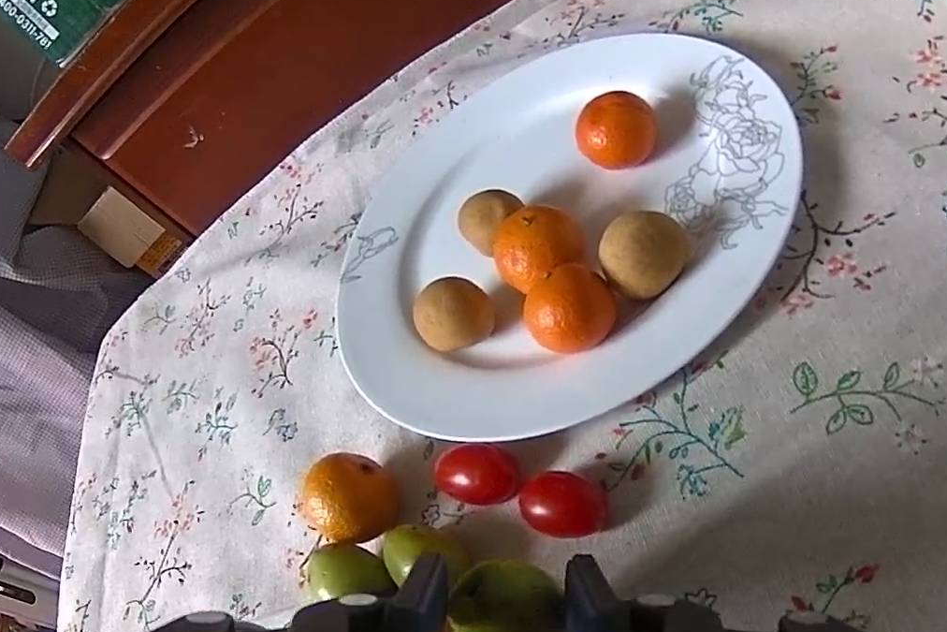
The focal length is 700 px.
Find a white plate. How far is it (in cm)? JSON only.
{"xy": [726, 163], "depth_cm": 22.9}
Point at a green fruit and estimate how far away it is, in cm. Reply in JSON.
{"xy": [502, 606], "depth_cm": 14.4}
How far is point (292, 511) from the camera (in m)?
0.28
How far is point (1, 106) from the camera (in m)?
0.64
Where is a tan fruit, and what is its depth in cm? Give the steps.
Position in the image: (643, 247)
Edge pixels: (610, 225), (675, 279)
Apparent size = √((675 - 610)² + (279 - 225)²) = 85 px
Physical size ≈ 2.7 cm
Depth = focal length × physical size / apparent size = 700 × 2.7 / 85 = 22.2 cm
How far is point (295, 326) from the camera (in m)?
0.34
